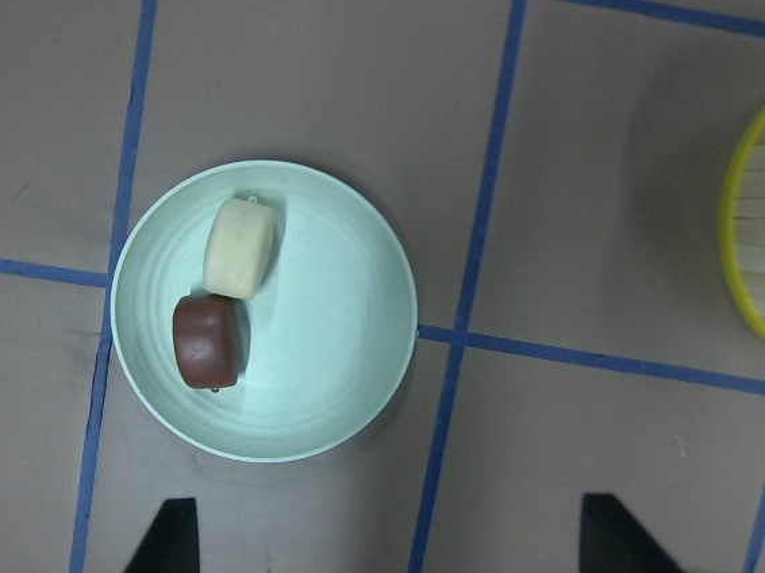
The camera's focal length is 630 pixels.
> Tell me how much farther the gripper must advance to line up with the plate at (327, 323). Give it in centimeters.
25.7
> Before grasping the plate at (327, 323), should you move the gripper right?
no
